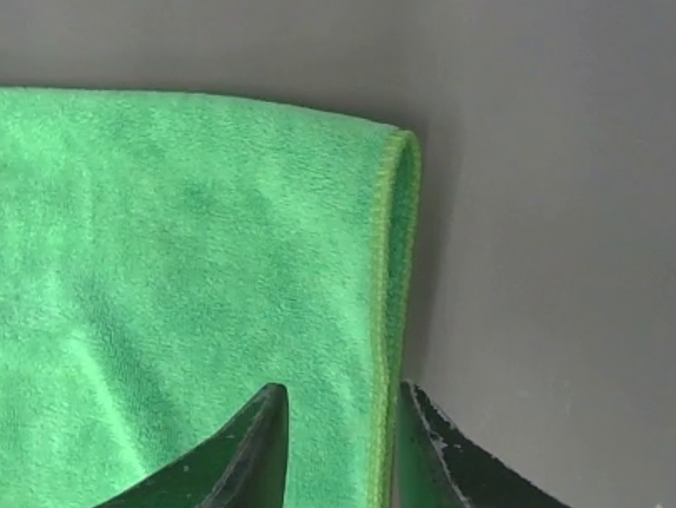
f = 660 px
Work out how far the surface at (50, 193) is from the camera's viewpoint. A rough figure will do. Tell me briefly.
Estimated at 24cm.
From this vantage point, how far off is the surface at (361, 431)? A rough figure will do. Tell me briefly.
Depth: 22cm.
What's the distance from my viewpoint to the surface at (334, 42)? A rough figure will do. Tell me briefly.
Looks like 21cm.
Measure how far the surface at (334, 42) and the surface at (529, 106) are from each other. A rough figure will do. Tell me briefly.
About 6cm, straight-line.
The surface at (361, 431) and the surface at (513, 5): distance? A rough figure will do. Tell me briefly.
approx 14cm
